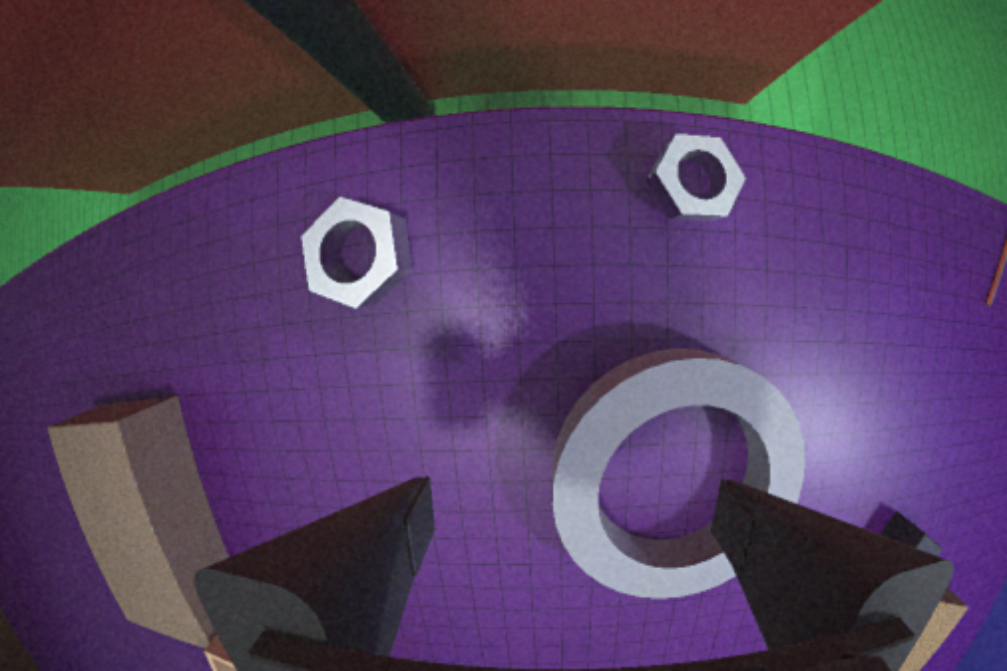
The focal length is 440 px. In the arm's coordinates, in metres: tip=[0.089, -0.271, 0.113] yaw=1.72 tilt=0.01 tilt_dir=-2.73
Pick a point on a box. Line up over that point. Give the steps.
Box: pixel (142, 510)
Spot straight below the gripper: (565, 417)
Gap right in the picture ~ -0.210 m
Gap up in the picture ~ -0.041 m
Picture right, in the arm's axes = (cos(yaw), sin(yaw)) = (cos(1.72), sin(1.72)) = (-0.149, 0.989)
Picture up, in the arm's axes = (-sin(yaw), cos(yaw)) = (-0.989, -0.149)
Move = gap right * picture right + gap up * picture up = -0.210 * (-0.149, 0.989) + (-0.041) * (-0.989, -0.149) = (0.072, -0.202) m
Goal = tip + move = (0.089, -0.271) + (0.072, -0.202) = (0.161, -0.473) m
Distance to move = sqrt(0.072**2 + (-0.202)**2) = 0.214 m
Lined up before the move (within 0.02 m)? 0.214 >= 0.02, so no
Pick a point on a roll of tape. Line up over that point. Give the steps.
Roll of tape: pixel (625, 411)
Spot straight below the gripper: (565, 417)
Gap right in the picture ~ 0.021 m
Gap up in the picture ~ 0.010 m
Picture right, in the arm's axes = (cos(yaw), sin(yaw)) = (cos(1.72), sin(1.72)) = (-0.149, 0.989)
Picture up, in the arm's axes = (-sin(yaw), cos(yaw)) = (-0.989, -0.149)
Move = gap right * picture right + gap up * picture up = 0.021 * (-0.149, 0.989) + 0.010 * (-0.989, -0.149) = (-0.013, 0.019) m
Goal = tip + move = (0.089, -0.271) + (-0.013, 0.019) = (0.076, -0.252) m
Distance to move = sqrt((-0.013)**2 + 0.019**2) = 0.023 m
Lined up before the move (within 0.02 m)? 0.023 >= 0.02, so no
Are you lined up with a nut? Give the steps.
Nut: pixel (331, 253)
Spot straight below the gripper: (565, 417)
Gap right in the picture ~ -0.098 m
Gap up in the picture ~ 0.070 m
Picture right, in the arm's axes = (cos(yaw), sin(yaw)) = (cos(1.72), sin(1.72)) = (-0.149, 0.989)
Picture up, in the arm's axes = (-sin(yaw), cos(yaw)) = (-0.989, -0.149)
Move = gap right * picture right + gap up * picture up = -0.098 * (-0.149, 0.989) + 0.070 * (-0.989, -0.149) = (-0.055, -0.107) m
Goal = tip + move = (0.089, -0.271) + (-0.055, -0.107) = (0.034, -0.378) m
Distance to move = sqrt((-0.055)**2 + (-0.107)**2) = 0.120 m
Lined up (within 0.02 m)? 0.120 >= 0.02, so no
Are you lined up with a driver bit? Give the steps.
Driver bit: pixel (1002, 259)
Spot straight below the gripper: (565, 417)
Gap right in the picture ~ 0.279 m
Gap up in the picture ~ 0.107 m
Picture right, in the arm's axes = (cos(yaw), sin(yaw)) = (cos(1.72), sin(1.72)) = (-0.149, 0.989)
Picture up, in the arm's axes = (-sin(yaw), cos(yaw)) = (-0.989, -0.149)
Move = gap right * picture right + gap up * picture up = 0.279 * (-0.149, 0.989) + 0.107 * (-0.989, -0.149) = (-0.147, 0.260) m
Goal = tip + move = (0.089, -0.271) + (-0.147, 0.260) = (-0.058, -0.011) m
Distance to move = sqrt((-0.147)**2 + 0.260**2) = 0.299 m
Lined up (within 0.02 m)? 0.299 >= 0.02, so no
